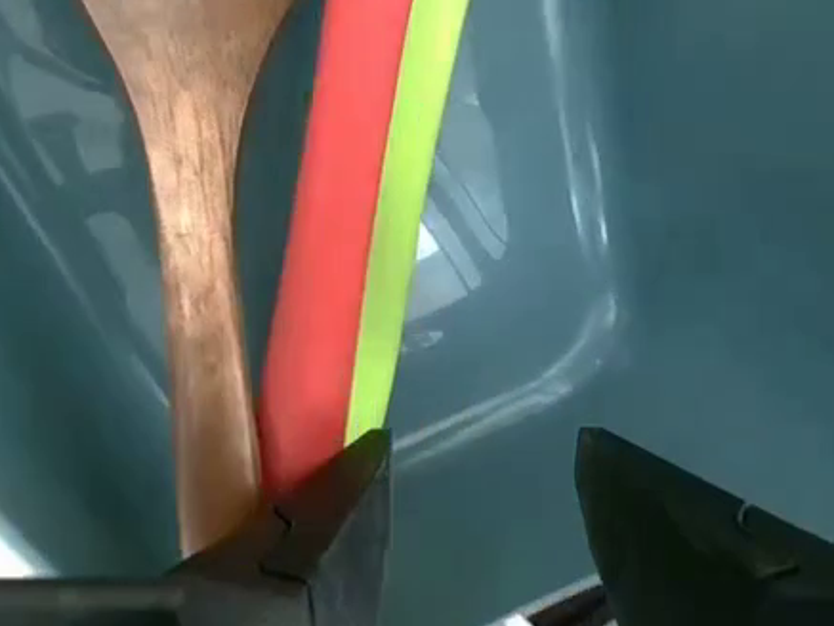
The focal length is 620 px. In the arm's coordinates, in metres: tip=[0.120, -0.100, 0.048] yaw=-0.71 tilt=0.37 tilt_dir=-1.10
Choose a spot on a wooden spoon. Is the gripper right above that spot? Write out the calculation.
Wooden spoon: at (184, 44)
Where the gripper would land: (381, 306)
Gap right in the image ≈ -0.038 m
Gap up in the image ≈ 0.065 m
Image right, in the arm's axes = (cos(yaw), sin(yaw)) = (cos(-0.71), sin(-0.71)) = (0.758, -0.652)
Image up, in the arm's axes = (-sin(yaw), cos(yaw)) = (0.652, 0.758)
Move = gap right × image right + gap up × image up = -0.038 × (0.758, -0.652) + 0.065 × (0.652, 0.758) = (0.014, 0.074) m
Goal = tip + move = (0.120, -0.100) + (0.014, 0.074) = (0.134, -0.026) m
Distance to move = √(0.014² + 0.074²) = 0.075 m
Lined up (within 0.02 m)? 0.075 ≥ 0.02, so no
